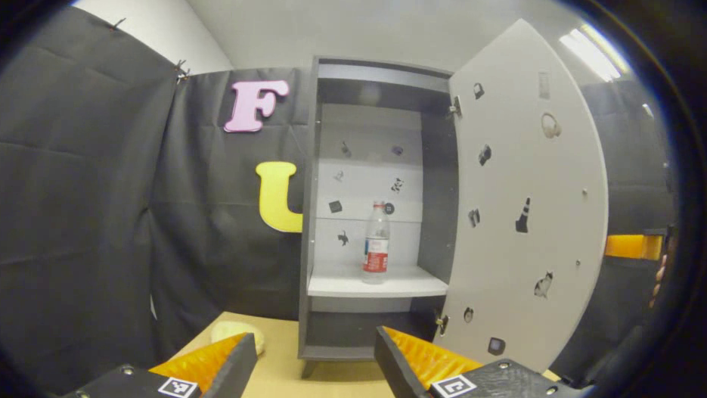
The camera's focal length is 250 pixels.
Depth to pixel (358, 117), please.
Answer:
83.1 centimeters
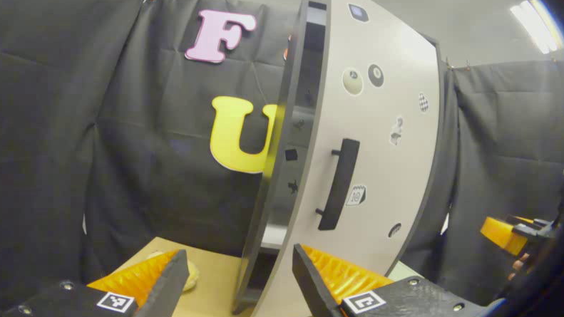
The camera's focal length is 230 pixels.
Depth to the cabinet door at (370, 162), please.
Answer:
43.7 centimeters
